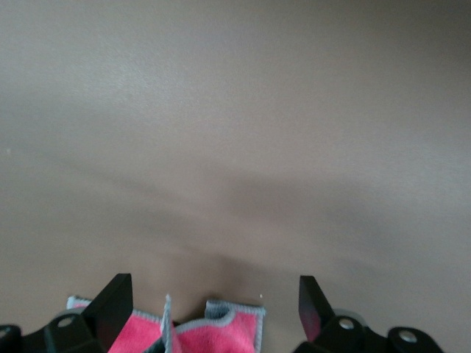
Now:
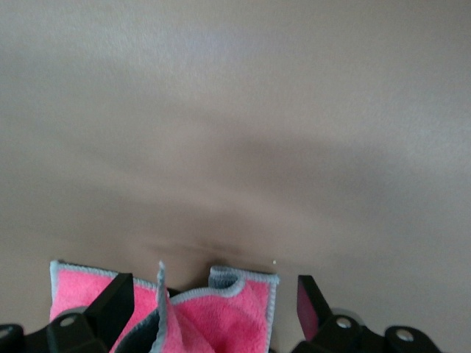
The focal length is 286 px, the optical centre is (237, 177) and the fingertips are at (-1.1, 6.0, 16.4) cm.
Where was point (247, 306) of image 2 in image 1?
[237, 335]
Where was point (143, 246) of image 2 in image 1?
[149, 283]
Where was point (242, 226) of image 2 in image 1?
[233, 264]
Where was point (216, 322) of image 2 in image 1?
[211, 350]
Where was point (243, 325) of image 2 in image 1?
[235, 352]
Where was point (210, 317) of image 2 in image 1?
[206, 345]
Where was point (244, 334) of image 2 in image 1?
out of view
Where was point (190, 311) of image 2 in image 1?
[188, 340]
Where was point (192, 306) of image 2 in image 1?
[190, 335]
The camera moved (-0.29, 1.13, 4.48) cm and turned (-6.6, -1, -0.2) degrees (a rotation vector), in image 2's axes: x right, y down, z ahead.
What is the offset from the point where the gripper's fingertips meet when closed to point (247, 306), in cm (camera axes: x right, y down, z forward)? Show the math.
Same point in image 1: (237, 335)
Lens distortion: small, but there's too little parallax to triangulate reliably
Depth ≈ 18.3 cm
Right of the camera = (x − centre x) × depth / focal length = (247 − 237) × 18.3 / 286 = 0.6 cm
Down from the camera = (y − centre y) × depth / focal length = (306 − 177) × 18.3 / 286 = 8.3 cm
Offset = (right, down, depth) − fingertips = (0.6, 8.3, 18.3) − (-1.1, 6.0, 16.4) = (1.7, 2.3, 1.9) cm
Between the fingers? no
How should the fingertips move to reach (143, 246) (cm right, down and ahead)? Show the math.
Same point in image 1: (149, 283)
Lens distortion: small
Corrected for the turn = (149, 283) rotated by (6.6, 1, 0.2) degrees = (157, 246)
Parallax in x = 157 − 143 = 14 px
Pixels from centre = 157 − 237 = -80 px
Depth = (focal length × move right − pixels from centre × move ahead) / parallax = (286 × (-0.29) − (-80) × 4.48) / 14 = (-82.94 − (-358.4)) / 14 = 275.46 / 14 = 19.7 cm
Right of the camera = (x − centre x) × depth / focal length = (143 − 237) × 19.7 / 286 = -6.5 cm
Down from the camera = (y − centre y) × depth / focal length = (246 − 177) × 19.7 / 286 = 4.8 cm
Offset = (right, down, depth) − fingertips = (-6.5, 4.8, 19.7) − (-1.1, 6.0, 16.4) = (-5.4, -1.2, 3.3) cm
Between the fingers? no
